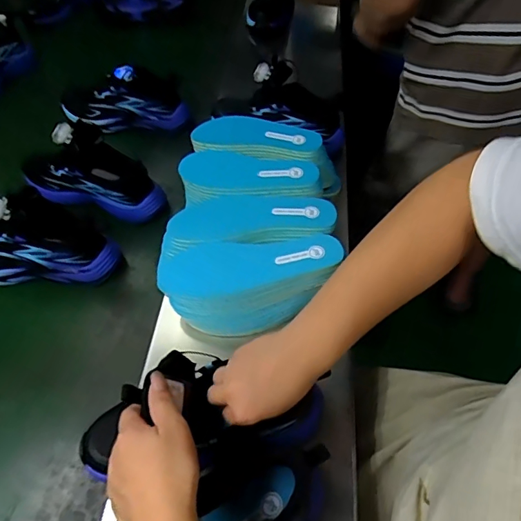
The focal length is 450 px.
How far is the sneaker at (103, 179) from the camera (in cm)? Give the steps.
Edge pixels: (55, 126), (164, 210)
Real size across the view ≈ 19.7 cm
Size in the image = sqrt((164 - 55)^2 + (210 - 126)^2) = 138 px
Distance from the camera = focal length * real size / size in the image = 450 * 19.7 / 138 = 64.2 cm
